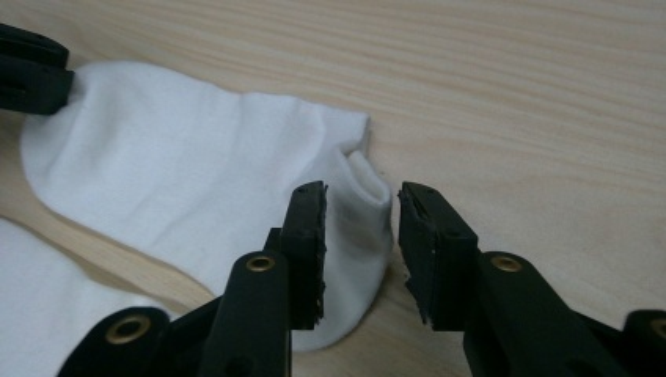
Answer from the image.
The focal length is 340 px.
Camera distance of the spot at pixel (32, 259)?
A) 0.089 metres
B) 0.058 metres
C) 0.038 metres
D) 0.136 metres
D) 0.136 metres
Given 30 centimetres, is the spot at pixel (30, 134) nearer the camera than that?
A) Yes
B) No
A) Yes
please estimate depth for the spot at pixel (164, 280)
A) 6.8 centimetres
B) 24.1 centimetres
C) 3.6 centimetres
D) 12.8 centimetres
D) 12.8 centimetres
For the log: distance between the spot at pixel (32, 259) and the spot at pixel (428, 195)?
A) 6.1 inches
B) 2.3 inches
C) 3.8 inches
A) 6.1 inches
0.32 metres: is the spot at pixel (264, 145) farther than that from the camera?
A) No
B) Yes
A) No
